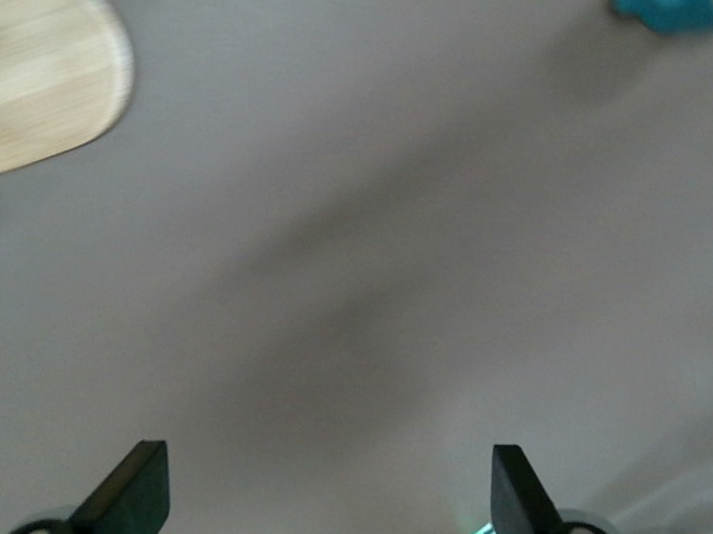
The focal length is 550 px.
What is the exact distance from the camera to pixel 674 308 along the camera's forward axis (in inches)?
22.99

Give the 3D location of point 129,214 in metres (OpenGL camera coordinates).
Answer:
(-0.193, 0.045, -0.470)

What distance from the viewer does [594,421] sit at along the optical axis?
62.1 centimetres

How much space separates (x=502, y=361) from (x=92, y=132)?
441 mm

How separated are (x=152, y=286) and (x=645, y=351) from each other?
1.696 ft

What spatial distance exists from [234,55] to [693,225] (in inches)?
18.78

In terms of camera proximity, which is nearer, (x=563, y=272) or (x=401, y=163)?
(x=401, y=163)

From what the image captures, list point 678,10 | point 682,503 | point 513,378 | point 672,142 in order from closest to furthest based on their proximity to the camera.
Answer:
1. point 678,10
2. point 672,142
3. point 513,378
4. point 682,503

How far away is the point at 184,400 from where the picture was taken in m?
0.54

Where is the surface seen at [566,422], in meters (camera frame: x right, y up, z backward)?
(0.236, -0.175, -0.617)

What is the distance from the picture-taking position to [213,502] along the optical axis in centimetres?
58.6

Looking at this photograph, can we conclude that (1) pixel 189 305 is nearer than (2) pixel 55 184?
No

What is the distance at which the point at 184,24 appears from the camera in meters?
0.42

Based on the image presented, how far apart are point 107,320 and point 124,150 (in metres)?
0.16

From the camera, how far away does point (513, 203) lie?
516mm

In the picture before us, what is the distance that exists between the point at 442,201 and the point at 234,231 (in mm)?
191

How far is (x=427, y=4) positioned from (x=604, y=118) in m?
0.20

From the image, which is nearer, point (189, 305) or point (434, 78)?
point (434, 78)

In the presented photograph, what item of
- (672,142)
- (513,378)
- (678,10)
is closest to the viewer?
(678,10)

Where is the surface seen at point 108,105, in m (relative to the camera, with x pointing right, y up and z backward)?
(-0.195, 0.127, -0.429)

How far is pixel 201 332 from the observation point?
517 millimetres

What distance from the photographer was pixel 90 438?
1.769ft

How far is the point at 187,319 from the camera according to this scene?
511mm
